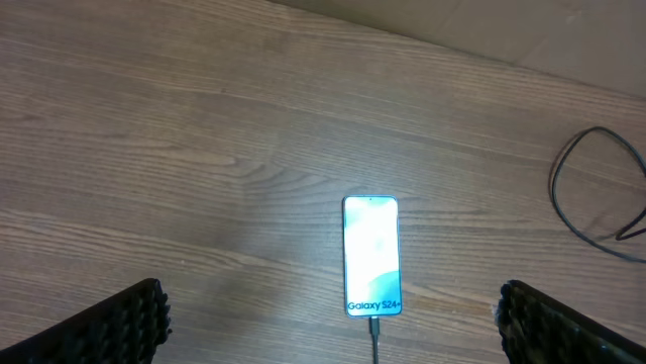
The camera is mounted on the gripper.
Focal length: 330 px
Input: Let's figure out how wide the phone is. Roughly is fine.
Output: about 76 millimeters
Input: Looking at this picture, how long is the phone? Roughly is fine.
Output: about 158 millimeters
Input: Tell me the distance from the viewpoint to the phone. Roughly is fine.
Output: about 447 millimeters
